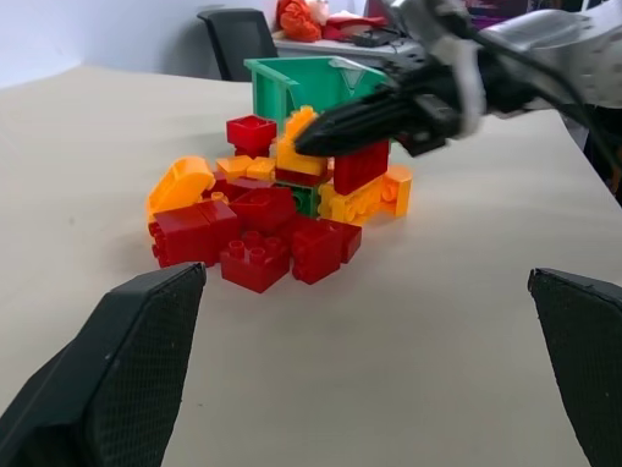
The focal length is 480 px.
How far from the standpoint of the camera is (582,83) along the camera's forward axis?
304mm

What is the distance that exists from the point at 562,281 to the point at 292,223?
238 mm

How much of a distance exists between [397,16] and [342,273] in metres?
0.159

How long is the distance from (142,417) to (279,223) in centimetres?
24.4

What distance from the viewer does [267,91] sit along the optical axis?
0.519 meters

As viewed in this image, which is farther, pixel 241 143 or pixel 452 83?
pixel 241 143

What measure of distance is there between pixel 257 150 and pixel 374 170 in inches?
4.17

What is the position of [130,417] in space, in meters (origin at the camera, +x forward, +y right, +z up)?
(0.067, -0.025, -0.026)

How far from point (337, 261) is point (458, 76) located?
0.136 m

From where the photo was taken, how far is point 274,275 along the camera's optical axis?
29.7 centimetres

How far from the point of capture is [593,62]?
29.7 cm

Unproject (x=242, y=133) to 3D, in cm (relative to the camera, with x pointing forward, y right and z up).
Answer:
(39.6, -5.5, 8.0)

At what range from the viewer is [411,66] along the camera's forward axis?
0.306 m

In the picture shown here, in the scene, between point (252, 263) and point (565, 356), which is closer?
point (565, 356)

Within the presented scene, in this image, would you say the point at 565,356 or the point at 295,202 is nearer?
the point at 565,356

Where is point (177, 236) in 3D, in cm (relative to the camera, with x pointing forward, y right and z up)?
(29.0, -7.9, -0.2)

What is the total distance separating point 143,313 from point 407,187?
0.324 m

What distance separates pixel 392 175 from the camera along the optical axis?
0.375 m

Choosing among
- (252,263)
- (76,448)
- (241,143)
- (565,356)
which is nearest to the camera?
(76,448)

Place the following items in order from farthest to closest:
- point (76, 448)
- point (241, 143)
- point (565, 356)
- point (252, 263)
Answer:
point (241, 143)
point (252, 263)
point (565, 356)
point (76, 448)

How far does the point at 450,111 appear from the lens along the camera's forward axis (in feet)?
0.969

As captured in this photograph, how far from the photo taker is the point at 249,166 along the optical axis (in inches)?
14.07

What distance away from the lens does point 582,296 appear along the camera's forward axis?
0.263 feet
